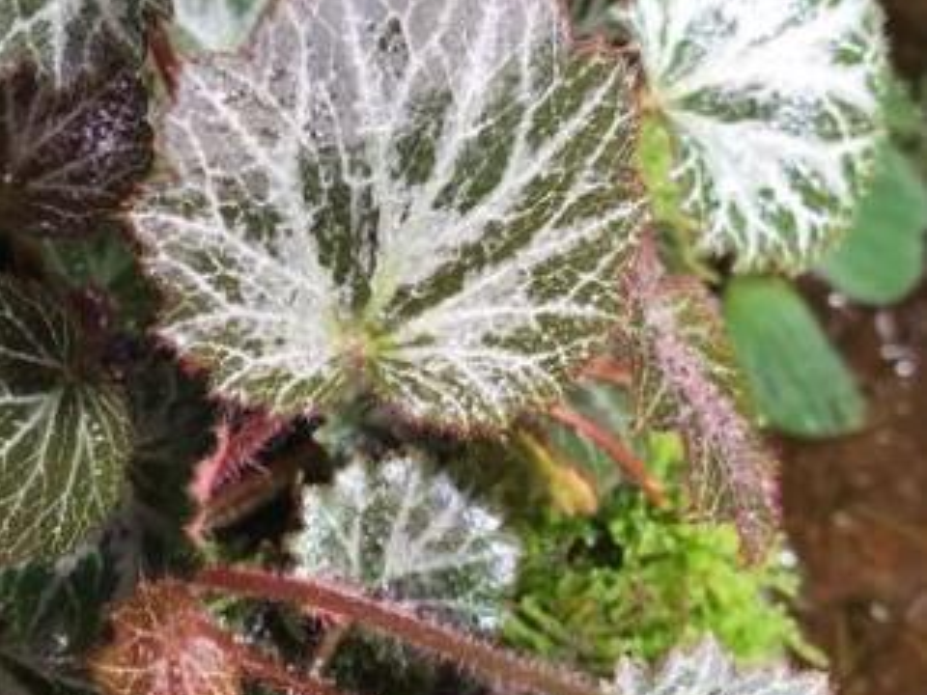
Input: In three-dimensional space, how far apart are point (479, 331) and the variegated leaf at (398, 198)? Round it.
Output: 2cm
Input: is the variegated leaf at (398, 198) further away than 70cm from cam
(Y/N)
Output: N
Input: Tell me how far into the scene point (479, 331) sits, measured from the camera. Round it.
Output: 35cm
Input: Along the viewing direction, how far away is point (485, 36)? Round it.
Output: 35cm
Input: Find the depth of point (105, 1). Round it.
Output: 36cm
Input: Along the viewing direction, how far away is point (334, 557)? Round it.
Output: 39cm
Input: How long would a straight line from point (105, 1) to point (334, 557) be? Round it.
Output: 9cm
